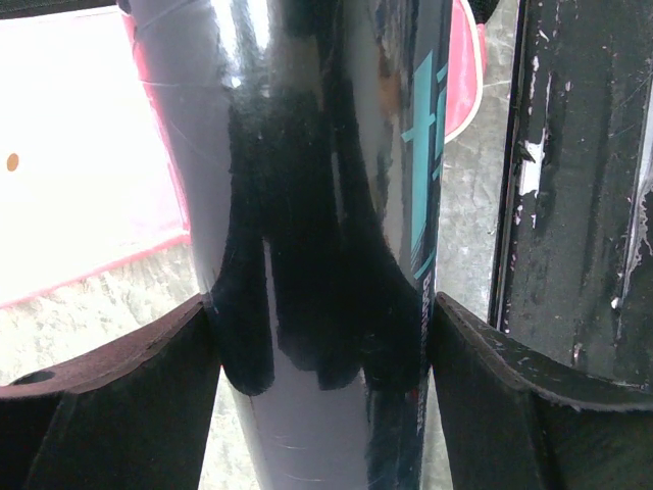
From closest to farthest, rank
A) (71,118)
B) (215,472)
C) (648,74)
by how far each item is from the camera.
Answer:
(648,74) → (71,118) → (215,472)

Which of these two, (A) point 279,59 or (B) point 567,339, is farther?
(B) point 567,339

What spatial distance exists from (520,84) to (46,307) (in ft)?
1.100

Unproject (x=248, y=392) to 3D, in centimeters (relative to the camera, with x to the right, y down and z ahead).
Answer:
(-2.0, 3.9, 11.7)

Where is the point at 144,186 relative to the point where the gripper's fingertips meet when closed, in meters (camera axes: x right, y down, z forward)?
(-0.108, -0.053, 0.114)

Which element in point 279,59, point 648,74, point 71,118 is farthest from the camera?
point 71,118

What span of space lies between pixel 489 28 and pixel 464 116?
0.192ft

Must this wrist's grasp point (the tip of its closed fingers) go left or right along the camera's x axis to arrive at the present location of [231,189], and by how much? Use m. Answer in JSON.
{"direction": "left", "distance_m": 0.019}

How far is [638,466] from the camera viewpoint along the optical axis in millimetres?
46

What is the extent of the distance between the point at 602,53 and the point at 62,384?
0.278m

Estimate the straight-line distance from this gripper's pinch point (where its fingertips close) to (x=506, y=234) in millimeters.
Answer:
145

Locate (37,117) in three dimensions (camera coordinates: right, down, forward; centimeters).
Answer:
(-17.5, -7.7, 27.5)

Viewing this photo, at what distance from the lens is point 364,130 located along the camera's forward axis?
0.254 ft

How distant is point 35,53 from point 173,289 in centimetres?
16.5

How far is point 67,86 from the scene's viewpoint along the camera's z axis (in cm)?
26.9

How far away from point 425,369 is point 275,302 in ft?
0.184

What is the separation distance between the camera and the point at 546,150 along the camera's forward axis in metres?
0.240

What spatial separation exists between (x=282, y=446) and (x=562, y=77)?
235 millimetres

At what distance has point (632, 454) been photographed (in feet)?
0.152

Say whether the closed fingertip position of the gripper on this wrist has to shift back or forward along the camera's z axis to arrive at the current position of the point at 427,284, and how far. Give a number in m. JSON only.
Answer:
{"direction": "back", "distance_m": 0.041}

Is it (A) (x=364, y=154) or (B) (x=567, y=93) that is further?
(B) (x=567, y=93)

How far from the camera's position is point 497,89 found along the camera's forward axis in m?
0.243

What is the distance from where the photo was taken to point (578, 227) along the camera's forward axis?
0.240 metres

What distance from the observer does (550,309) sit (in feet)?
0.811

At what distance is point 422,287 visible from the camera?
0.350 ft

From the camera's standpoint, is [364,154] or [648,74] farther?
[648,74]

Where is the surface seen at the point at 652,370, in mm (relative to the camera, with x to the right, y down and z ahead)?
(184, 71, 236)
